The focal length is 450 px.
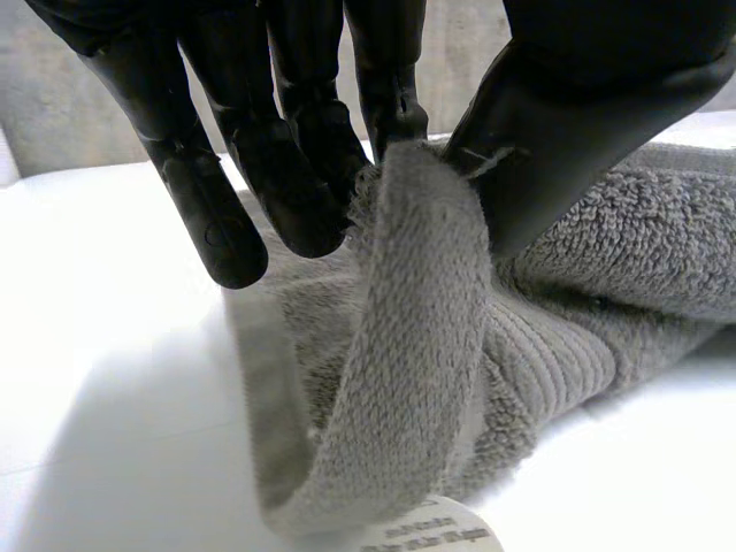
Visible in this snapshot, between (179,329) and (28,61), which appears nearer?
(179,329)

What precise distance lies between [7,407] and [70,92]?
1.568 feet

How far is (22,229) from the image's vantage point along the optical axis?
405mm

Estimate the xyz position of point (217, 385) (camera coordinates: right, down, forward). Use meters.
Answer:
(-0.073, 0.052, 0.219)

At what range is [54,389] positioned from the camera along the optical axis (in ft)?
0.723

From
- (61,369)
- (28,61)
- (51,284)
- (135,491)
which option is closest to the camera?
(135,491)

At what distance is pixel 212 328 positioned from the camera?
26.1 centimetres

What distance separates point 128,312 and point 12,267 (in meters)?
0.138

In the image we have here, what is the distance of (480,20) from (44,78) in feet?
1.873

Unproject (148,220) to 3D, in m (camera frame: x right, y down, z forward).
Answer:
(-0.203, -0.055, 0.415)

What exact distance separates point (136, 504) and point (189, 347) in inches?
3.65

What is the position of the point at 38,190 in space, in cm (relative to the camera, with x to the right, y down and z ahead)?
(-37.4, -10.1, 50.5)

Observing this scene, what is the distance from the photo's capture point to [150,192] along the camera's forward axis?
0.484 m

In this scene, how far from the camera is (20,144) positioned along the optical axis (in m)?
0.546

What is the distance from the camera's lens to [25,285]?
0.313 metres

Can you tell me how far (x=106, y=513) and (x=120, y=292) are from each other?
0.173 metres

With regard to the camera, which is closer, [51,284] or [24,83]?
[51,284]

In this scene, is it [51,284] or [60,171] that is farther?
[60,171]

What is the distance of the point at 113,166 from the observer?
0.581m

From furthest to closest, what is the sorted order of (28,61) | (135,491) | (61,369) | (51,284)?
1. (28,61)
2. (51,284)
3. (61,369)
4. (135,491)

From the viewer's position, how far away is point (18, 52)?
0.511 metres

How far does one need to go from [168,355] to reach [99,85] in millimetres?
471

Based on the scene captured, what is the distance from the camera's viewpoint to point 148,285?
1.012 feet
